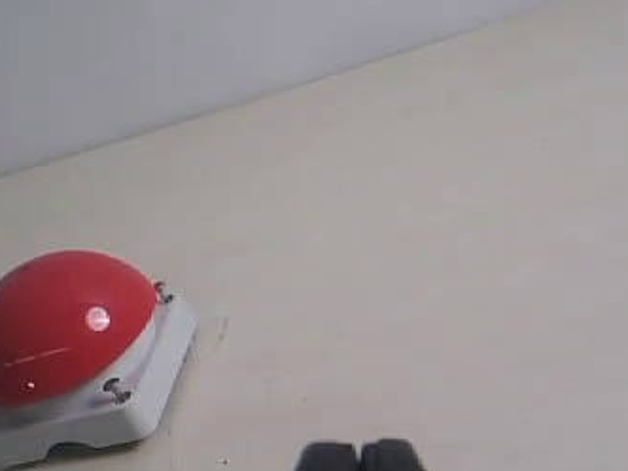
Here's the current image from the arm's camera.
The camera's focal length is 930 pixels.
How do the surface at column 63, row 87 and the surface at column 44, row 377 compare, which is closer to the camera?
(A) the surface at column 44, row 377
(B) the surface at column 63, row 87
Answer: (A) the surface at column 44, row 377
What's the distance from my viewpoint to the surface at column 625, row 87?
(A) 10.1 inches
(B) 90.6 inches
(C) 21.0 inches
(D) 43.7 inches
Answer: (C) 21.0 inches
what is distance between the surface at column 63, row 87 and the surface at column 156, row 394
(A) 14.5 inches
(B) 9.1 inches
Answer: (A) 14.5 inches
depth from camera for the surface at column 156, row 394
(A) 16.9 inches
(B) 11.8 inches
(C) 8.2 inches
Answer: (A) 16.9 inches
Could you estimate how far the surface at column 260, row 343 is from the camera?
(A) 18.1 inches
(B) 29.6 inches
Answer: (A) 18.1 inches
Looking at this photo, what's the depth of the surface at column 178, row 69?
(A) 57.8 inches
(B) 27.9 inches
Answer: (B) 27.9 inches
